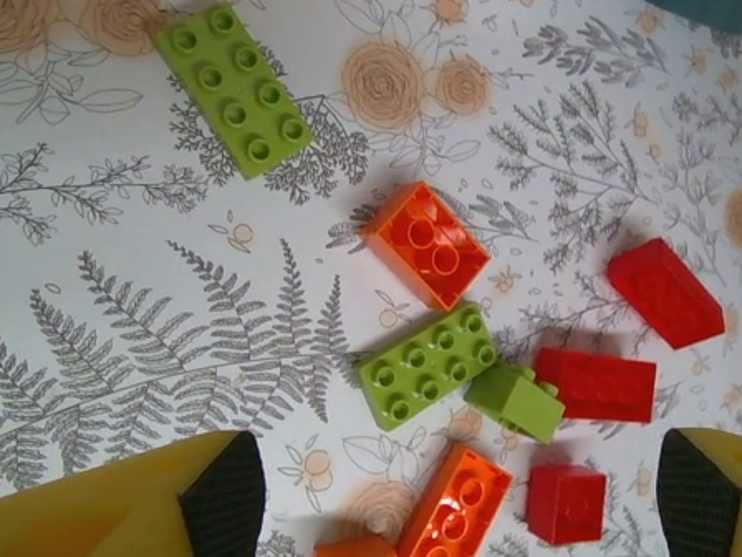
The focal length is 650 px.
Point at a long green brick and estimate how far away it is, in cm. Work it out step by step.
Location: (249, 110)
Edges: (188, 19), (282, 159)
Apparent size = √((282 − 188)² + (159 − 19)²) = 169 px
Actual size ≈ 6.2 cm
Distance = focal length × actual size ÷ apparent size = 650 × 6.2 ÷ 169 = 23.8 cm
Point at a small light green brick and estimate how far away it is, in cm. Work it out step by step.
Location: (421, 370)
Edges: (368, 401), (488, 331)
Apparent size = √((488 − 368)² + (401 − 331)²) = 139 px
Actual size ≈ 6.4 cm
Distance = focal length × actual size ÷ apparent size = 650 × 6.4 ÷ 139 = 29.9 cm
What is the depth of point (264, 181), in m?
0.261
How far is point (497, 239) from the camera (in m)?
0.317
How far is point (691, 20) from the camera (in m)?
0.391
